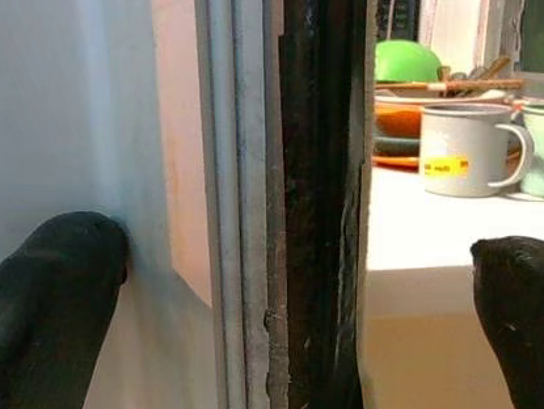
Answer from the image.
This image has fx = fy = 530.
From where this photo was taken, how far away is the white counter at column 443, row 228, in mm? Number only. 445
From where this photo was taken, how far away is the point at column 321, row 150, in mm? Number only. 75
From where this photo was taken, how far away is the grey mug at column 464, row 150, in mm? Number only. 495
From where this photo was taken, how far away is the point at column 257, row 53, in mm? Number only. 74
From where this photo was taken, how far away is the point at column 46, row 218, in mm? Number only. 96
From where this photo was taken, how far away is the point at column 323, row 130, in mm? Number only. 74
